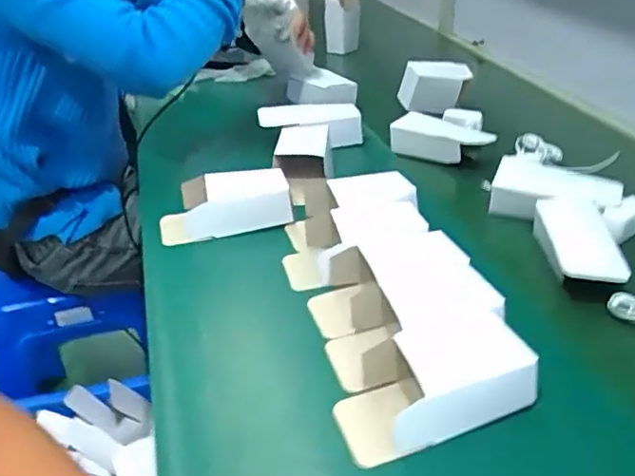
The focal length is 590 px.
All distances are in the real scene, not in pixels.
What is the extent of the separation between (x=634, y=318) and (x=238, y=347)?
0.359m

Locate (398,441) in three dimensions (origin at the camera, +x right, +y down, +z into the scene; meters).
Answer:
(0.057, 0.142, 0.400)

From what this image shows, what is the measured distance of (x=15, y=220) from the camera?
964mm

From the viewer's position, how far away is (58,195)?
3.120ft

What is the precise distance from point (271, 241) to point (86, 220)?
0.442m

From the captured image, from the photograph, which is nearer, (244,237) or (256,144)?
(244,237)

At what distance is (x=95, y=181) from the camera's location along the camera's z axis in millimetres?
972

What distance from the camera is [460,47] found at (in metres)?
1.514

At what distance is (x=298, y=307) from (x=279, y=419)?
0.436 feet

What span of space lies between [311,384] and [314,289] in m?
0.125

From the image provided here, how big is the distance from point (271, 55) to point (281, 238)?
48.3cm

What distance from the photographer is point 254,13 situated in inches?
36.01

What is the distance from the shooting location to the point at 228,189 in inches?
26.65

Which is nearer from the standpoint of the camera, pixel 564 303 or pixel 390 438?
pixel 390 438

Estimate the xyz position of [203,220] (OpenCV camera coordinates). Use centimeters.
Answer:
(-12.3, -1.8, 66.3)

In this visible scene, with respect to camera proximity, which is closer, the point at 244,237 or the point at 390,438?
the point at 390,438

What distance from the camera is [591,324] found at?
0.574m

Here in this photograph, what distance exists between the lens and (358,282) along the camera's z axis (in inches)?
21.98

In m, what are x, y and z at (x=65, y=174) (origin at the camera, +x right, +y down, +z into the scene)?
(-0.374, -0.094, 0.926)

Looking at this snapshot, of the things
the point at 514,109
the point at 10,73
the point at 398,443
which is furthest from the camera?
the point at 514,109

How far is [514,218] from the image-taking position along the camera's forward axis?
26.70 inches

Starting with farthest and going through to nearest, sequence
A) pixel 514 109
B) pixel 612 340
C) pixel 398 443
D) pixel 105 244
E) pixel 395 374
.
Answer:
pixel 514 109 → pixel 105 244 → pixel 612 340 → pixel 395 374 → pixel 398 443

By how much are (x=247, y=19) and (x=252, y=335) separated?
59.3 cm
